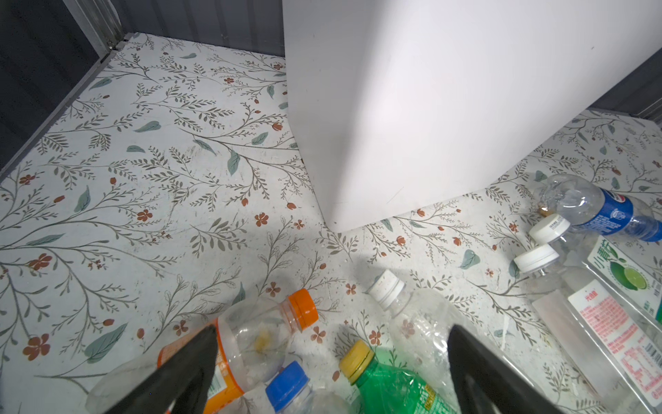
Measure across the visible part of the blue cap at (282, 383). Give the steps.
Real span ≈ 1.9 cm
Endpoints: (276, 376), (295, 396)
Span in the image = √((295 - 276)² + (396 - 376)²) = 28 px
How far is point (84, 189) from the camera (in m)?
0.27
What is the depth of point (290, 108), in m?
0.32
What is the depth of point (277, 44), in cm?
46.4
